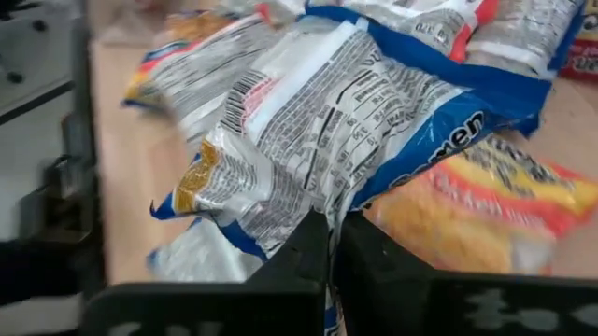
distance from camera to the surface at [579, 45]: 8.7 inches.
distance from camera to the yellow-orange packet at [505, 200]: 7.0 inches.
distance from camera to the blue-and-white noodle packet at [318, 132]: 4.2 inches.
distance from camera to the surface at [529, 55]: 7.9 inches.
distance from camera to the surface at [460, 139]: 4.1 inches.
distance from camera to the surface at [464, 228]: 7.0 inches.
